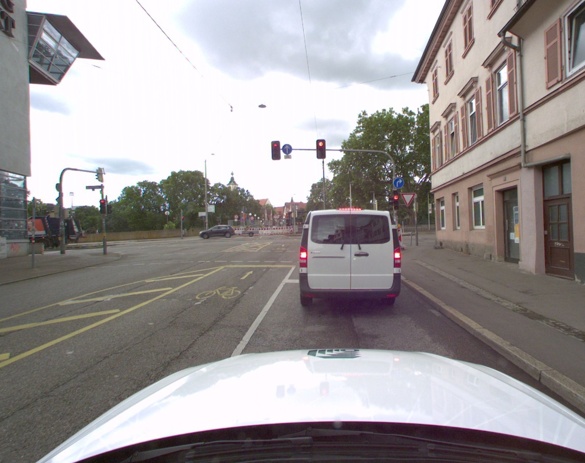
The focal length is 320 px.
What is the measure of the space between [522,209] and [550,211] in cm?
89

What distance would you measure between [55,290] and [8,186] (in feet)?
49.8

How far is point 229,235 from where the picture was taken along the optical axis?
1633 inches

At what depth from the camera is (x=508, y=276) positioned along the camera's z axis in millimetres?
8015

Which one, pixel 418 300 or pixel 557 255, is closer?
pixel 418 300

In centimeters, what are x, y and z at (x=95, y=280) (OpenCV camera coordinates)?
(-589, 148, 1050)

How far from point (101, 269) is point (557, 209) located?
16069 mm

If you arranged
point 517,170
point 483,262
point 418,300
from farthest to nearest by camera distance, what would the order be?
point 483,262, point 517,170, point 418,300

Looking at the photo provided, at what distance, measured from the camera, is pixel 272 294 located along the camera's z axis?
24.3 feet

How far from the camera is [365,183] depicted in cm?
4126

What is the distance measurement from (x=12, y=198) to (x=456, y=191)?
2456 centimetres

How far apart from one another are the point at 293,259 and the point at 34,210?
11.1m

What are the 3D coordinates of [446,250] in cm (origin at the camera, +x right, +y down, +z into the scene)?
(788, 96, 1528)

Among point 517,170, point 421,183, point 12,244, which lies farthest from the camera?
point 421,183

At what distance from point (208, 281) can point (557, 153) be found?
387 inches

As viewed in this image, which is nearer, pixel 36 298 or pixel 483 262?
pixel 36 298

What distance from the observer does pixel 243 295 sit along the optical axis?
7.47 meters

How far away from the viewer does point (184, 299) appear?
23.4 ft

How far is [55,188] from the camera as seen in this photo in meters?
22.9

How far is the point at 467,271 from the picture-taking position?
9309mm

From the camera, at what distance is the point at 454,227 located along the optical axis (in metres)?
15.2

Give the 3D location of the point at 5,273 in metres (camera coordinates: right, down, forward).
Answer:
(-10.76, 1.58, 13.50)

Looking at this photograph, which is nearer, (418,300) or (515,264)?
(418,300)
